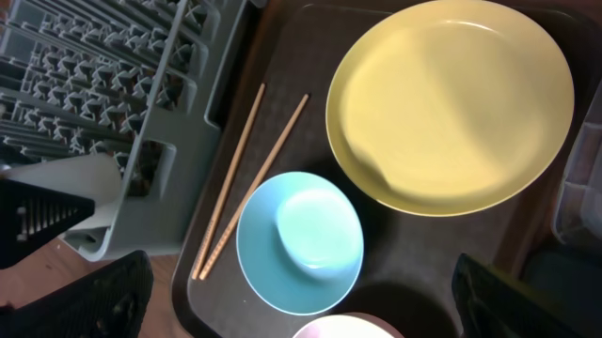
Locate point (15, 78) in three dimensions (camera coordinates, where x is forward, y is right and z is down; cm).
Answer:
(55.4, -51.8, -16.4)

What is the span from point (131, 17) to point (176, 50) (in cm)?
21.0

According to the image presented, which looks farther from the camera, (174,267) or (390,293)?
(174,267)

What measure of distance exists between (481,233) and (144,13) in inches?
19.03

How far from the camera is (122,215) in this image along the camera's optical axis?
11.53 inches

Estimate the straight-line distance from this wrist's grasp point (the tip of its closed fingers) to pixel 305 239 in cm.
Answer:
21.3

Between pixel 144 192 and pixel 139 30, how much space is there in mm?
271

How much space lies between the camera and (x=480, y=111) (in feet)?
0.83

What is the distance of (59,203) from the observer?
25.4cm

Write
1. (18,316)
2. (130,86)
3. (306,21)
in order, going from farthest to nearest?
(130,86) → (306,21) → (18,316)

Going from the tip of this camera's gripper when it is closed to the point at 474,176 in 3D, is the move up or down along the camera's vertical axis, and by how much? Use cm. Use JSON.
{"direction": "up", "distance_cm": 2.8}

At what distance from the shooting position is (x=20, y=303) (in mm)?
512

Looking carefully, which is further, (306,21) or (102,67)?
(102,67)

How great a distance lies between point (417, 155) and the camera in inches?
10.67

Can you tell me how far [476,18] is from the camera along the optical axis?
0.837 feet

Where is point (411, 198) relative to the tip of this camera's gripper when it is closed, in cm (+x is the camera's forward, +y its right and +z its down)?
(17.0, 9.8, -0.8)

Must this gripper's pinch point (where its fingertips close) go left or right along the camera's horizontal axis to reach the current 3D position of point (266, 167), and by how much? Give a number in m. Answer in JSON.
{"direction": "left", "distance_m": 0.034}

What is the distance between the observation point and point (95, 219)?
0.30 m

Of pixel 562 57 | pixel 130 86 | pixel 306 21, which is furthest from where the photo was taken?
pixel 130 86

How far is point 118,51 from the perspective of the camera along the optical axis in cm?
44.4

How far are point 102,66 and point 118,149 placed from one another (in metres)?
0.14

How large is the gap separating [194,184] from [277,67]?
6.51 inches

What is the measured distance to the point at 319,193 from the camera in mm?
295

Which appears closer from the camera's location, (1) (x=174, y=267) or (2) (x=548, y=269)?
(2) (x=548, y=269)

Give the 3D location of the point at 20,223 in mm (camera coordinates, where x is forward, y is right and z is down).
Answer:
(228, -209, 43)

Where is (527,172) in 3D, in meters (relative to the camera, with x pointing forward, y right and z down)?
(0.227, 0.172, 0.004)

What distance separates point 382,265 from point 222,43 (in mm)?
281
